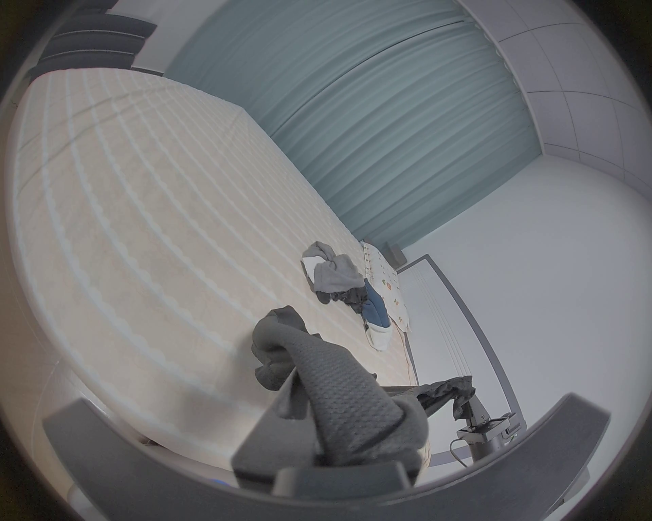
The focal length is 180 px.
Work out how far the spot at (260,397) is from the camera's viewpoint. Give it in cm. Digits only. 23.5
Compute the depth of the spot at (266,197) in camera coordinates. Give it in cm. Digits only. 60.6
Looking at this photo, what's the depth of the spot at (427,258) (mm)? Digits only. 1451
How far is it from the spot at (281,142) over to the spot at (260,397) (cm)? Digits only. 170.4
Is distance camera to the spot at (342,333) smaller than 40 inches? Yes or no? yes
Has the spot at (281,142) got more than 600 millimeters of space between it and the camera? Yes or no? yes
